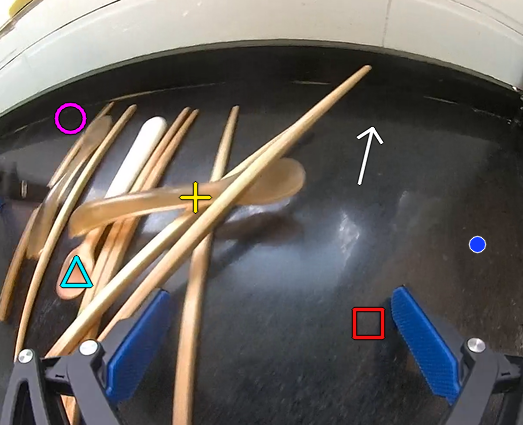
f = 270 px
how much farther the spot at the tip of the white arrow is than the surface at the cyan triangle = 0.066 m.
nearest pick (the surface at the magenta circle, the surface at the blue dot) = The surface at the blue dot.
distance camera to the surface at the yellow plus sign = 0.143 m.
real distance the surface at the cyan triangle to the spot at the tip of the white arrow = 0.242 m.
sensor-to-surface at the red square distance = 0.114 m.
